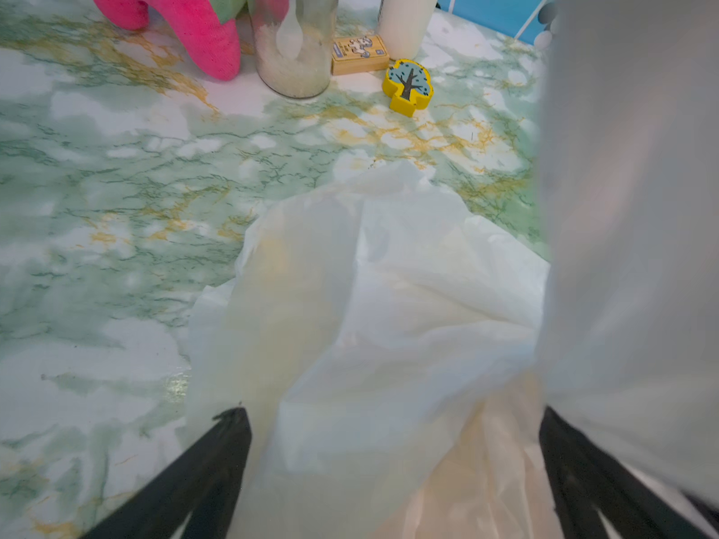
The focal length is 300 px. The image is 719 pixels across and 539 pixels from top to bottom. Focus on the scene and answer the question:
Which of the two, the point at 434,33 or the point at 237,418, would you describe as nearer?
the point at 237,418

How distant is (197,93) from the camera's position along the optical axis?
25.3 centimetres

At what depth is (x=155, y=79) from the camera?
24.9 centimetres

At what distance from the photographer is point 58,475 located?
173 millimetres

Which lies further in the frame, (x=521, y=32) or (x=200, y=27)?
(x=521, y=32)

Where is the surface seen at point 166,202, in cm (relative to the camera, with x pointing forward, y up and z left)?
(22.3, 4.4, 13.3)

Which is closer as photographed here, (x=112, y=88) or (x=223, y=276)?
(x=223, y=276)

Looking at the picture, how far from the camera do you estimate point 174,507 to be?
6.8cm

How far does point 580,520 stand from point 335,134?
10.67 inches

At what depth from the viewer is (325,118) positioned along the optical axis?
0.271m

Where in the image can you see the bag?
[363,302]

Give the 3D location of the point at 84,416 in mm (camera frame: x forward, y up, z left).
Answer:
(181, -73, 145)

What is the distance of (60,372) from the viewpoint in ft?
0.607

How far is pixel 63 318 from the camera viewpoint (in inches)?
7.58

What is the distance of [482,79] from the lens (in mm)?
334

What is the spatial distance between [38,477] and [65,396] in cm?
3.4

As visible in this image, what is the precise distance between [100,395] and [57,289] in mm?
65

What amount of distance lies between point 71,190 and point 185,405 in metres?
0.152
